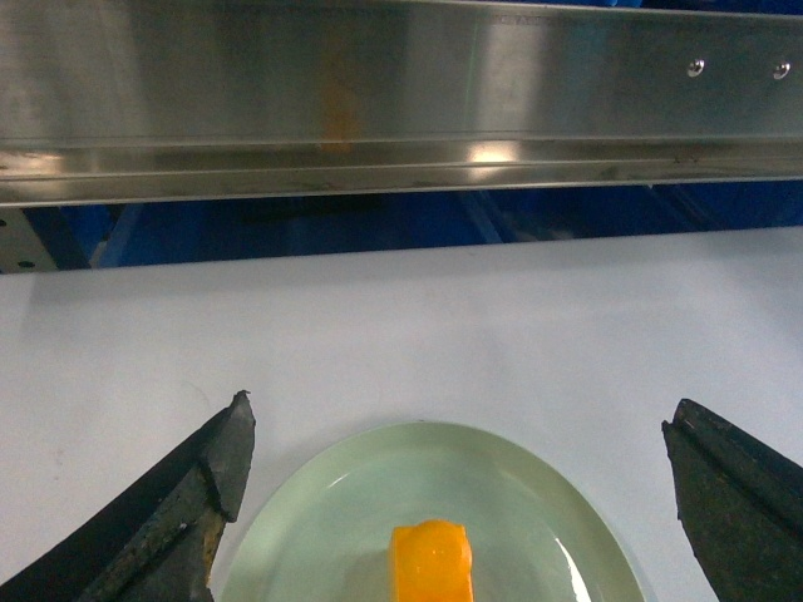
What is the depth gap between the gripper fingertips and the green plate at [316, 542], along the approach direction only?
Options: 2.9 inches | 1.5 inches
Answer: 2.9 inches
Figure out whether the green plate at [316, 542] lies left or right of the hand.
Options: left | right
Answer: left
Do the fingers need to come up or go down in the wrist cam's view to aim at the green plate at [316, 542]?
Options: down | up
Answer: down
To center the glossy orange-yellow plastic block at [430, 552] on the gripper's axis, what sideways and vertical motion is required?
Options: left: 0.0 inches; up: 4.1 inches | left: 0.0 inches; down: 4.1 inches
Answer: left: 0.0 inches; down: 4.1 inches
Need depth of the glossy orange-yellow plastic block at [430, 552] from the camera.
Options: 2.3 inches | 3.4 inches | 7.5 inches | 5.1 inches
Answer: 7.5 inches
